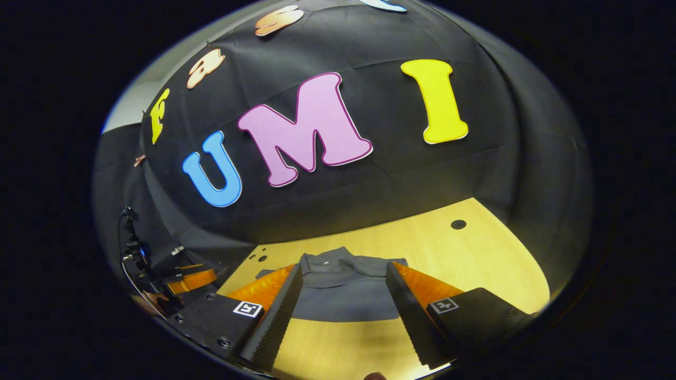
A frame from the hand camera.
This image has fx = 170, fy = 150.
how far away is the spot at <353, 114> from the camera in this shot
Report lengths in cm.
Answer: 41.3 cm
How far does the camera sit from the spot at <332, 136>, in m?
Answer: 0.451 m
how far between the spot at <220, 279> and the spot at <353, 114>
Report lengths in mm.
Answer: 1259 mm
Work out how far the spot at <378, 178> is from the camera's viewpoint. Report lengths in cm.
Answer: 51.9 cm
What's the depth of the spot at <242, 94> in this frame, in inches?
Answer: 15.5 in
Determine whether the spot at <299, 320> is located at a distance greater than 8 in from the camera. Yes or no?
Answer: Yes
